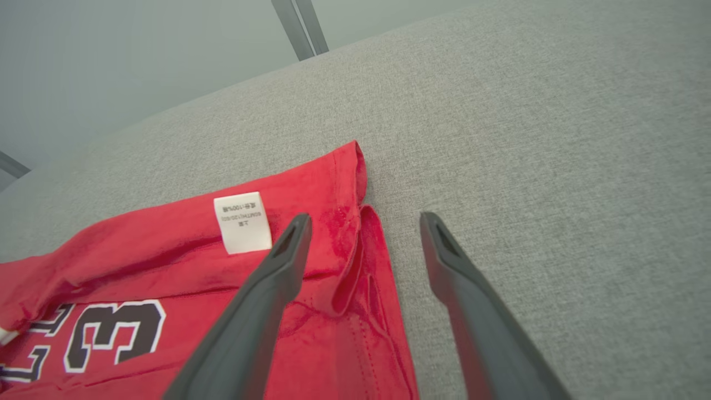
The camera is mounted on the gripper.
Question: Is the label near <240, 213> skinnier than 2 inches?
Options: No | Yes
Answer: Yes

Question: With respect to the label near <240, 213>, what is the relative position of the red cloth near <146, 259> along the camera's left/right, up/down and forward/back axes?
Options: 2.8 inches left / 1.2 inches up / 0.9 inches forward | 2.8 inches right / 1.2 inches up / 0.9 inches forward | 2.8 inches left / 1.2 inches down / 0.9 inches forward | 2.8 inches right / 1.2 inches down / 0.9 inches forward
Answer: 2.8 inches left / 1.2 inches down / 0.9 inches forward

